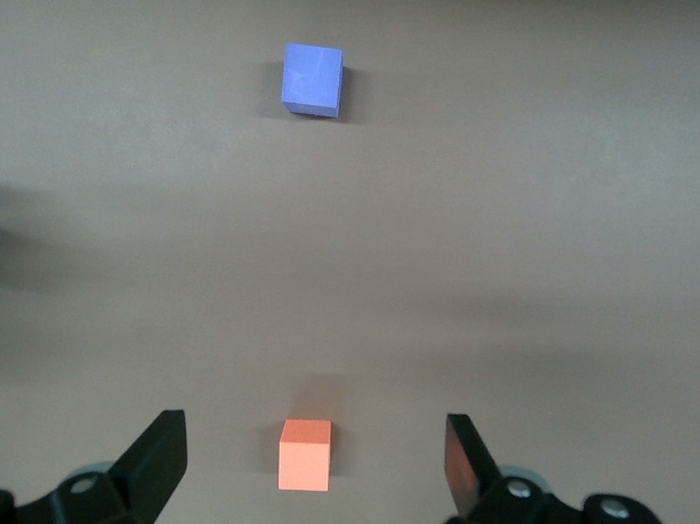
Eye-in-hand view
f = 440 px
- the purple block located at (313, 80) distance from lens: 18.2 inches.
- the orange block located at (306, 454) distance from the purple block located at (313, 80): 17.0 inches.
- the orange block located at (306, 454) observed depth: 21.0 inches.
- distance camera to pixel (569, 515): 4.0 inches.
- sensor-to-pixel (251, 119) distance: 20.6 inches.
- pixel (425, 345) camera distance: 22.3 inches.
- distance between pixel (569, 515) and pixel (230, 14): 22.2 inches.
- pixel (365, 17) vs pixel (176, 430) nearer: Pixel (176, 430).
